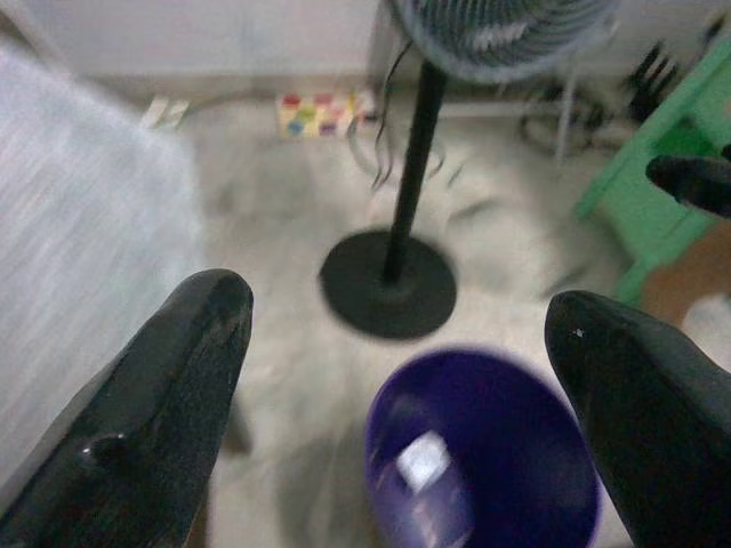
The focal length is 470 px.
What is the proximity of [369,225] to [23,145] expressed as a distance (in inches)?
36.26

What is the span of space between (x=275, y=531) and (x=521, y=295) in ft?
2.107

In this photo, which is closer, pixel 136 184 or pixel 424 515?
pixel 136 184

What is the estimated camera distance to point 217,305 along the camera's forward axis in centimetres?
8.1

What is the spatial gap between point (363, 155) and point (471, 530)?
2.811 ft

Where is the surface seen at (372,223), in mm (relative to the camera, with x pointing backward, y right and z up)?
(-1051, 8, 110)

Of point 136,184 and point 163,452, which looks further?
point 136,184

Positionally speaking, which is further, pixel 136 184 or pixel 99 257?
pixel 136 184

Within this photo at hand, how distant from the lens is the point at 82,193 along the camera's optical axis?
5.76 inches

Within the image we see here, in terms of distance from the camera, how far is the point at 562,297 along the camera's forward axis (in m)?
0.096

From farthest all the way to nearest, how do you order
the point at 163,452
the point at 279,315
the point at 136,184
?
1. the point at 279,315
2. the point at 136,184
3. the point at 163,452

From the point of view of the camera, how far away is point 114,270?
0.147 m

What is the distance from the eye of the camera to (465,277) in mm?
991

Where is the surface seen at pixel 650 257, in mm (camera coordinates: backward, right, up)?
(-952, 578, 30)

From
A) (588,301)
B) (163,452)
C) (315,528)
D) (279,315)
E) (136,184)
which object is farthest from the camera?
(279,315)

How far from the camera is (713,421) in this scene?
57mm

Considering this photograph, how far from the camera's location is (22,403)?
110 mm

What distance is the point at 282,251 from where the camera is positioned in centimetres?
97.8

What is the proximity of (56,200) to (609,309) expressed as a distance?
0.147m

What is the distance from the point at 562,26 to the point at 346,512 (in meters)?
0.700

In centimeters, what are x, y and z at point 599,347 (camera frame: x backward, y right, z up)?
(-8.1, 4.0, -1.3)

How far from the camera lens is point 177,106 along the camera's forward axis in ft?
3.934

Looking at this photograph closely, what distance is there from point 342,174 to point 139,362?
1.098 meters
